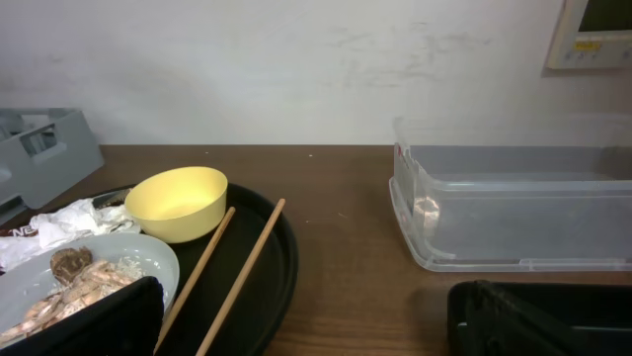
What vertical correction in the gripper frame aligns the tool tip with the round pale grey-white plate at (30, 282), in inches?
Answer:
6.3 inches down
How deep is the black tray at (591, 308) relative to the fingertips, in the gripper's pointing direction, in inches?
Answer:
4.7 inches
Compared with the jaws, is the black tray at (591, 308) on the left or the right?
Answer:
right
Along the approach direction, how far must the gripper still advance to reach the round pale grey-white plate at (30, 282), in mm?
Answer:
174 millimetres
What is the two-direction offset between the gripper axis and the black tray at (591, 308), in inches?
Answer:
8.8 inches to the right; 5.2 inches down
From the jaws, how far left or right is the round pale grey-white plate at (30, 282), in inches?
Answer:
11.3 inches to the left
